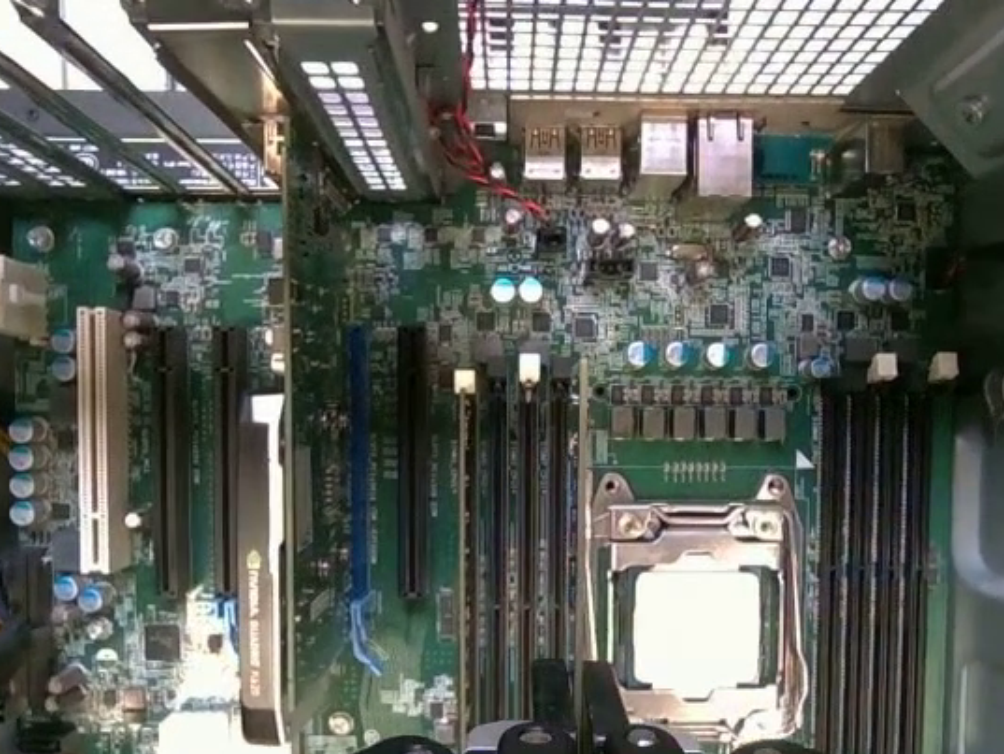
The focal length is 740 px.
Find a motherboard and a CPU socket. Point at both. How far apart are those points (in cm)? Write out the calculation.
Motherboard: at (569, 435), depth ≈ 25.0 cm
CPU socket: at (694, 580), depth ≈ 24.8 cm
Gap across the image ≈ 6.5 cm
Depth gap = 25.0 - 24.8 = 0.2 cm
Total distance = sqrt(gap across the image^2 + depth gap^2) = sqrt(6.5^2 + 0.2^2) = 6.5 cm
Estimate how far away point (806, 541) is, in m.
0.26
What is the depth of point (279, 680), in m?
0.18
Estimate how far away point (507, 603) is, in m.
0.25
